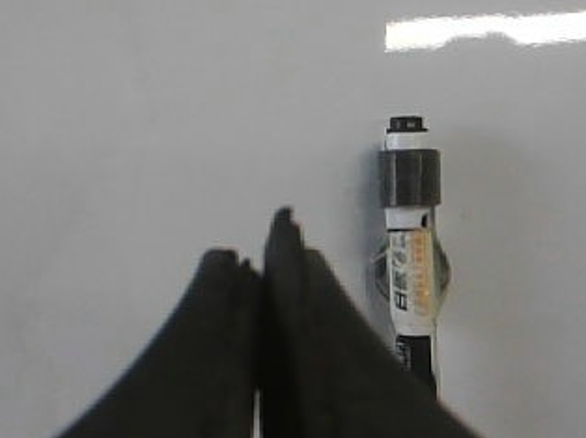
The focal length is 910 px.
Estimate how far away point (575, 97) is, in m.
0.367
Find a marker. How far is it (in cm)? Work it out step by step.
Position in the image: (411, 273)
Endpoints: (379, 253), (443, 253)
Span in pixels = 443 - 379 = 64 px
Real span ~ 2.4 cm
Distance from the camera = focal length * real span / span in pixels = 910 * 2.4 / 64 = 34.1 cm
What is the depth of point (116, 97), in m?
0.375
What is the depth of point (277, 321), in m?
0.108
